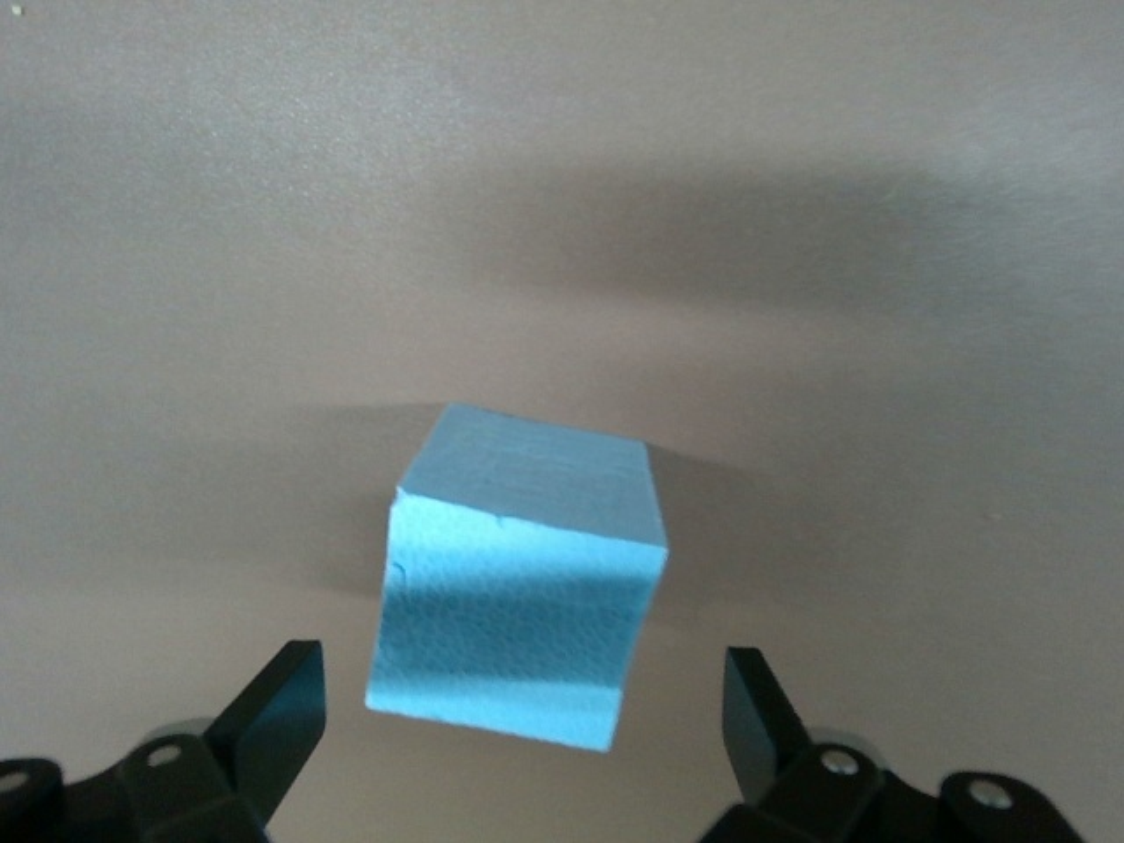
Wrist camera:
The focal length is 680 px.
Question: What would the blue block measure tip to tip (millimetres)?
Answer: Maybe 77 mm.

Question: I'm about to grab the blue block. How wide is it (millimetres)?
Answer: I'd say 55 mm.

